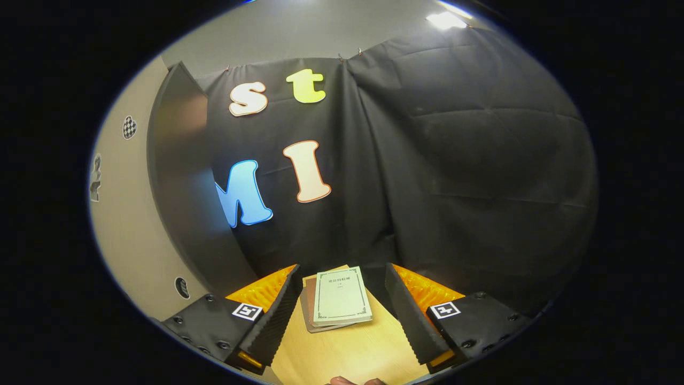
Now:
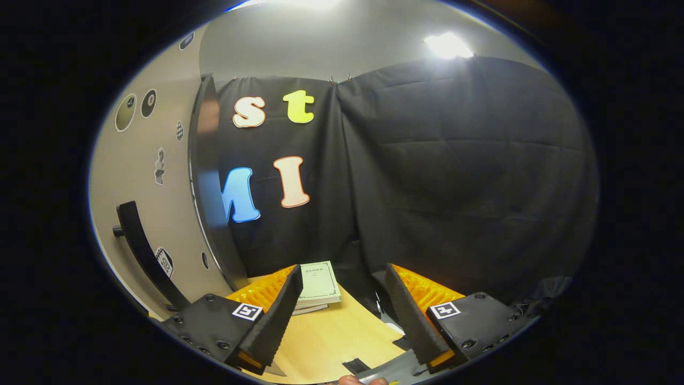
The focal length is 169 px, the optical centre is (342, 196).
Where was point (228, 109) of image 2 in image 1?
[223, 99]
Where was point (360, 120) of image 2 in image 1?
[382, 92]
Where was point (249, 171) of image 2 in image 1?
[254, 164]
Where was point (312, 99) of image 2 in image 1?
[320, 77]
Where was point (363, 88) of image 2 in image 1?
[378, 59]
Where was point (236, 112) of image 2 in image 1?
[232, 101]
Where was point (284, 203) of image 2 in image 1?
[300, 197]
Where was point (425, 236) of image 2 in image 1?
[475, 231]
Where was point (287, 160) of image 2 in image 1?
[299, 146]
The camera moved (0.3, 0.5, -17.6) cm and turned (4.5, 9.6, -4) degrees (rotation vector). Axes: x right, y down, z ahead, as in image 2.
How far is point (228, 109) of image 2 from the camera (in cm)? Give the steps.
Same point in image 1: (223, 99)
Lens distortion: too large to triangulate
Depth by eye ~ 65.1 cm
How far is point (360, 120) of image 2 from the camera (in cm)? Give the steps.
Same point in image 1: (382, 92)
Lens distortion: too large to triangulate
Depth by eye ~ 87.9 cm
